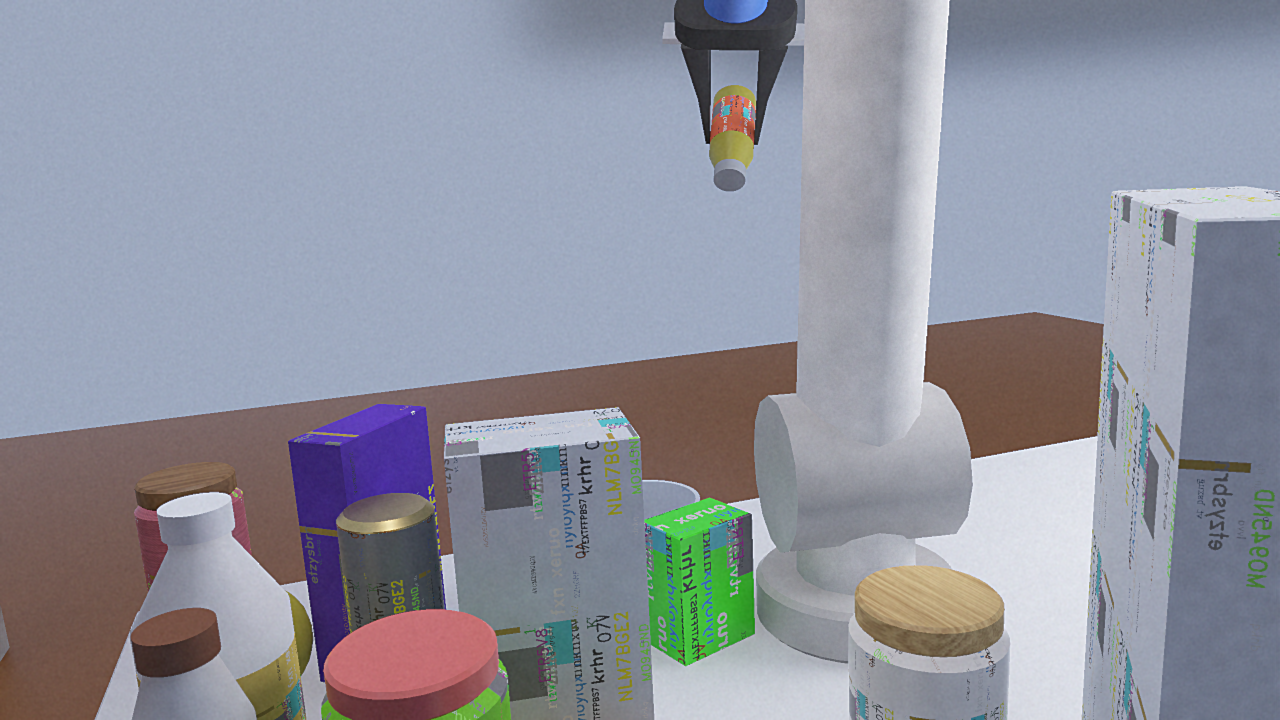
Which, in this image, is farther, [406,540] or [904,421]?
[904,421]

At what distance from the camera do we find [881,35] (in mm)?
491

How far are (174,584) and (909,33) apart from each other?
45.1cm

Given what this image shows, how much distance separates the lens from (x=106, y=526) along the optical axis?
3.080m

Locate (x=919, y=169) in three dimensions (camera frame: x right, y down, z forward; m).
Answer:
(0.159, -0.108, 0.518)

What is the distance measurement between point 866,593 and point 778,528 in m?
0.154

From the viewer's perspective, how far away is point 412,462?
606mm

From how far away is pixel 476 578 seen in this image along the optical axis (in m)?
0.476

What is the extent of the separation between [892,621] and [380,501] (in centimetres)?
28.4

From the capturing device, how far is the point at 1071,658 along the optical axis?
57.0 cm

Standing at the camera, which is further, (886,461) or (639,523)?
(886,461)

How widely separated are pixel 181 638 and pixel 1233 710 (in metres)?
0.361

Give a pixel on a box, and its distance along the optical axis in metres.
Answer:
(556, 559), 0.483 metres

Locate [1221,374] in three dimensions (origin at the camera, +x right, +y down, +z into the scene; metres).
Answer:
(0.168, 0.004, 0.263)

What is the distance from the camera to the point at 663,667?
583mm

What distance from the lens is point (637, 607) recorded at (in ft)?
1.631

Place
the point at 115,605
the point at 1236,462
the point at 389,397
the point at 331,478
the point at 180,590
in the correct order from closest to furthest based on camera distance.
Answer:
the point at 1236,462 → the point at 180,590 → the point at 331,478 → the point at 115,605 → the point at 389,397

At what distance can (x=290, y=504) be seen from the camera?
10.506 feet
